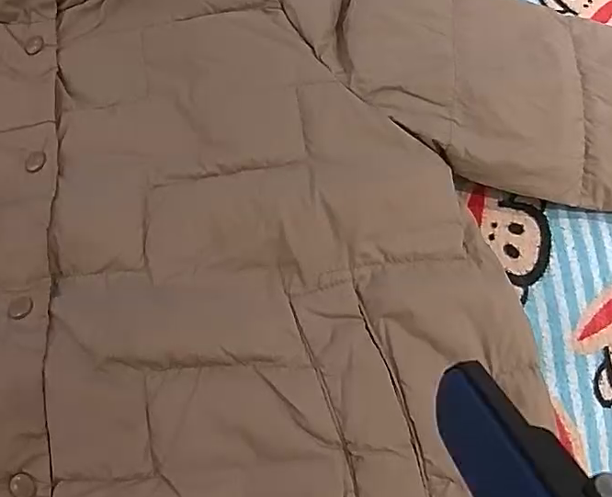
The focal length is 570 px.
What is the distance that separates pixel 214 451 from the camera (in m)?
0.274

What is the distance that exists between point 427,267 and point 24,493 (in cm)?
25.7

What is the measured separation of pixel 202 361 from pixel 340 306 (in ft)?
0.265

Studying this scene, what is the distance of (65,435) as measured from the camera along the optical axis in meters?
0.269

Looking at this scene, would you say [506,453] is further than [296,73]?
No

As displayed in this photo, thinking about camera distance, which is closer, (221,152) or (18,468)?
(18,468)

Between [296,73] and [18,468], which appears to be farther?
[296,73]

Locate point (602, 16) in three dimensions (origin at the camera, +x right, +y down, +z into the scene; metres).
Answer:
(0.269, -0.191, 0.416)

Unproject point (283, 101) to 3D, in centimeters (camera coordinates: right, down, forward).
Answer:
(-1.3, -9.5, 35.7)

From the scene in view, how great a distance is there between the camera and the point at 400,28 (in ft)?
1.246

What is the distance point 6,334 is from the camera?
0.954 ft

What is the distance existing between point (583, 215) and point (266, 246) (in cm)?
22.6

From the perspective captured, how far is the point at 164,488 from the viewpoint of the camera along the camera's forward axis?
265 millimetres

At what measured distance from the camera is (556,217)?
366 mm

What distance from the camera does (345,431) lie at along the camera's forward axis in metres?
0.286

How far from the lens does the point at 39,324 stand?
296 mm

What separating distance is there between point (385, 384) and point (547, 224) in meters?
0.166

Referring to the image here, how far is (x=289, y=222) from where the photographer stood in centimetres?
32.4

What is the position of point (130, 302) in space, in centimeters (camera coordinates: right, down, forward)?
(-9.8, 3.1, 30.5)

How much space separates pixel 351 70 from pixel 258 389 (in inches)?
8.46

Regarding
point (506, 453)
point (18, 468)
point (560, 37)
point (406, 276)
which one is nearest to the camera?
point (506, 453)

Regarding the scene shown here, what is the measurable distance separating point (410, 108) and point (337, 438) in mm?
208

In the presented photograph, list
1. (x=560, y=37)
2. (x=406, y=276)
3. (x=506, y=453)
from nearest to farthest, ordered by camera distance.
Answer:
(x=506, y=453)
(x=406, y=276)
(x=560, y=37)
